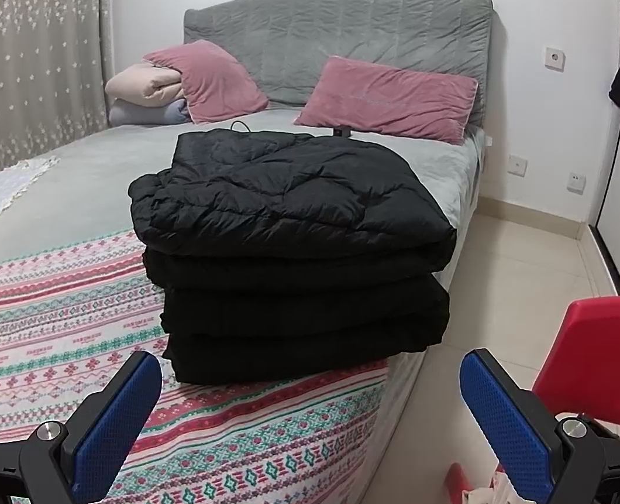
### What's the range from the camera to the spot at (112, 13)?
About 88.8 inches from the camera.

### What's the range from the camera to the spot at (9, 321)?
About 13.8 inches from the camera.

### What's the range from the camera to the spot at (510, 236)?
About 57.5 inches from the camera.

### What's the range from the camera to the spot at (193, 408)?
About 10.3 inches from the camera.

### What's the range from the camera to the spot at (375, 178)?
About 11.9 inches from the camera.

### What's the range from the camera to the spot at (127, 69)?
About 65.6 inches from the camera.

